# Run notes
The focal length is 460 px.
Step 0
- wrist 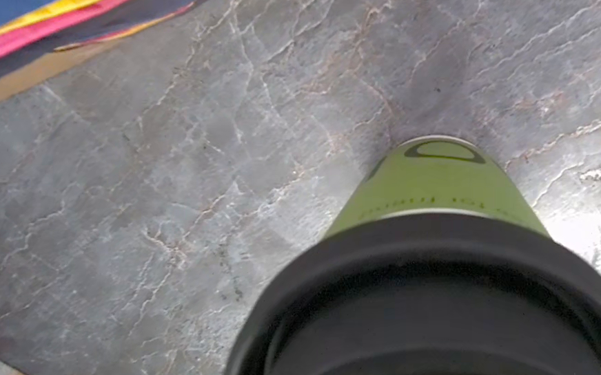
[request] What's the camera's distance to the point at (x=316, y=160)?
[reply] around 7.9 inches
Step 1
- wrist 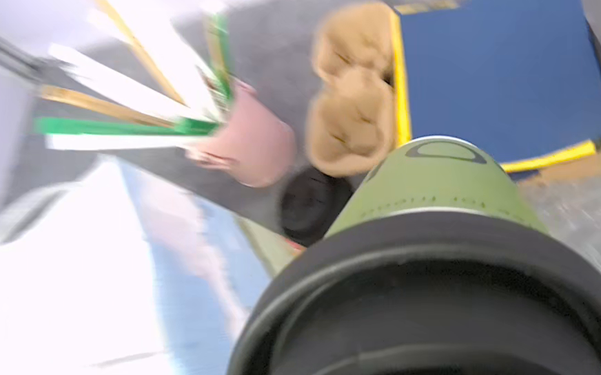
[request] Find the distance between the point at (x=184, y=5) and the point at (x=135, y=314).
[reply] around 26.3 inches
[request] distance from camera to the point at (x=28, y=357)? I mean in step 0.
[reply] around 11.0 inches
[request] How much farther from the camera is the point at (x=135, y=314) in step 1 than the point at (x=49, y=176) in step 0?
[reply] 2.1 inches
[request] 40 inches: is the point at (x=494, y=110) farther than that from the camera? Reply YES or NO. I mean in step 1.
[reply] NO
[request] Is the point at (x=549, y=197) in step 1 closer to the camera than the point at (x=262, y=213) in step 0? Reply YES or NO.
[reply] NO
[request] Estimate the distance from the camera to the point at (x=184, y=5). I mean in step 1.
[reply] around 33.7 inches
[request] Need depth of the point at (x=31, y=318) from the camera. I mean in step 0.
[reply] around 10.7 inches
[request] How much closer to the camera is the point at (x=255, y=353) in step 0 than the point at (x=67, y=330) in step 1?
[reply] 9.3 inches
